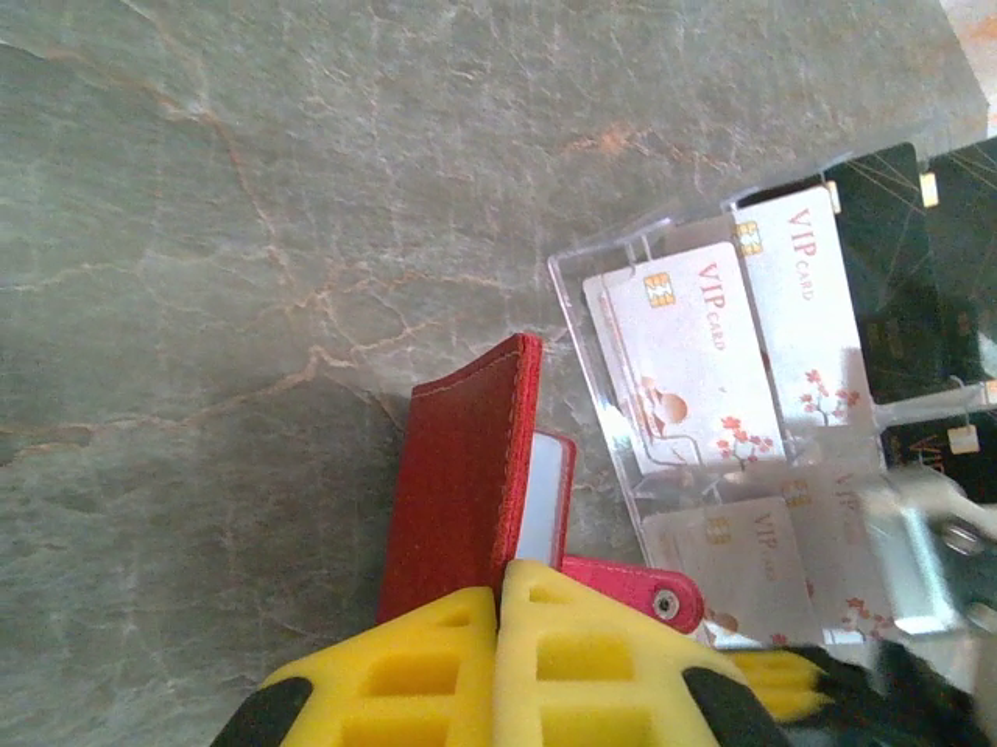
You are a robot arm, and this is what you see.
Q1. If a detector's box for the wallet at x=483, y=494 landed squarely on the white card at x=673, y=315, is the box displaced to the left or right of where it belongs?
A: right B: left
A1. A

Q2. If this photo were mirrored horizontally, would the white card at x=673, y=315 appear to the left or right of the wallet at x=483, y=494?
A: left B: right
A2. A

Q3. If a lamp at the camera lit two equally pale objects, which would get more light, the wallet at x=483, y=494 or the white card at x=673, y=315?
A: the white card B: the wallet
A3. B

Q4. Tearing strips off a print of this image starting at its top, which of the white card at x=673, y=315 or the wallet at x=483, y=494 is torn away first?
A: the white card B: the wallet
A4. A

